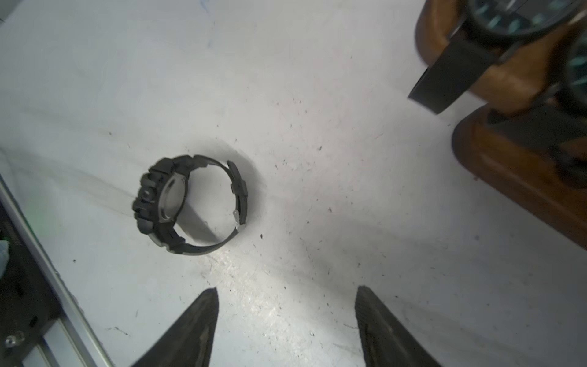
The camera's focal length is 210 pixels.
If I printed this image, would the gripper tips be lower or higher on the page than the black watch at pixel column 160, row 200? lower
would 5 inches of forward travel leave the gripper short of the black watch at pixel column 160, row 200 no
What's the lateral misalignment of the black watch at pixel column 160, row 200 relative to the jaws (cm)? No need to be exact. left by 9 centimetres
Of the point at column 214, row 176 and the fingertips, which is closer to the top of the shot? the point at column 214, row 176
